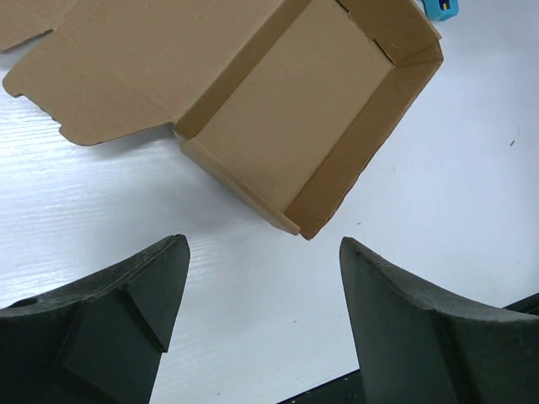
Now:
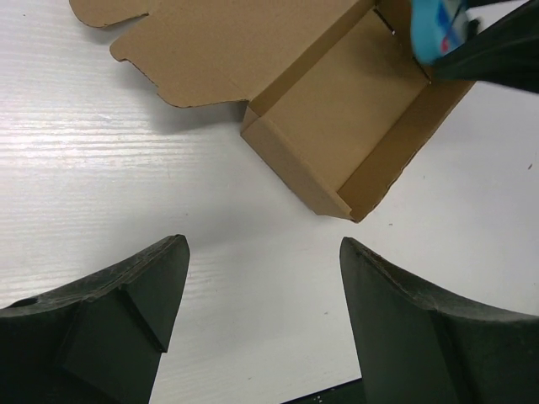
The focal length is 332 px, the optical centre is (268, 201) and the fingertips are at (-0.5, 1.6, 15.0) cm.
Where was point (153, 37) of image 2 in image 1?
[56, 61]
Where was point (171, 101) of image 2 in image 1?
[76, 140]
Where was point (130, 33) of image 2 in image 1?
[27, 59]
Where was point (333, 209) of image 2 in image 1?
[284, 226]
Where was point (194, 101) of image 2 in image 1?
[105, 135]
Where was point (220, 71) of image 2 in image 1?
[137, 93]
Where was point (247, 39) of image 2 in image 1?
[166, 50]
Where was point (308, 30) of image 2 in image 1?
[237, 32]
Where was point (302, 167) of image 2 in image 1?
[243, 189]
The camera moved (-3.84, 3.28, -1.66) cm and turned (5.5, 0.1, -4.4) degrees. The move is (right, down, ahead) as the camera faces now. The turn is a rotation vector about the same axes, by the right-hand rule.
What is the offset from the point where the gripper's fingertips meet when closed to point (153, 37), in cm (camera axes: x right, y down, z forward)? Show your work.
Match in image 1: (56, 61)
Lens distortion: small
Corrected for the turn = (56, 61) rotated by (-5.5, -0.1, 4.4) degrees = (73, 82)
Shift in x = 73 - 153 = -80 px
Pixels from centre = 73 - 268 = -195 px
Depth = (focal length * move right - pixels from centre * move ahead) / shift = (332 * (-3.84) - (-195) * (-1.66)) / (-80) = (-1274.88 - 323.7) / (-80) = -1598.58 / (-80) = 20.0 cm
Right of the camera = (x - centre x) * depth / focal length = (153 - 268) * 20.0 / 332 = -6.9 cm
Down from the camera = (y - centre y) * depth / focal length = (37 - 201) * 20.0 / 332 = -9.9 cm
From the fingertips = (right, down, depth) - fingertips = (-6.9, -9.9, 20.0) - (-0.5, 1.6, 15.0) = (-6.4, -11.5, 5.0) cm
Between the fingers? no
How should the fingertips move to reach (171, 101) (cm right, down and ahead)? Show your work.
Match in image 1: (76, 140)
Lens distortion: small
Corrected for the turn = (76, 140) rotated by (-5.5, -0.1, 4.4) degrees = (82, 158)
Shift in x = 82 - 171 = -89 px
Pixels from centre = 82 - 268 = -186 px
Depth = (focal length * move right - pixels from centre * move ahead) / shift = (332 * (-3.84) - (-186) * (-1.66)) / (-89) = (-1274.88 - 308.76) / (-89) = -1583.64 / (-89) = 17.8 cm
Right of the camera = (x - centre x) * depth / focal length = (171 - 268) * 17.8 / 332 = -5.2 cm
Down from the camera = (y - centre y) * depth / focal length = (101 - 201) * 17.8 / 332 = -5.4 cm
From the fingertips = (right, down, depth) - fingertips = (-5.2, -5.4, 17.8) - (-0.5, 1.6, 15.0) = (-4.7, -7.0, 2.8) cm
Between the fingers? no
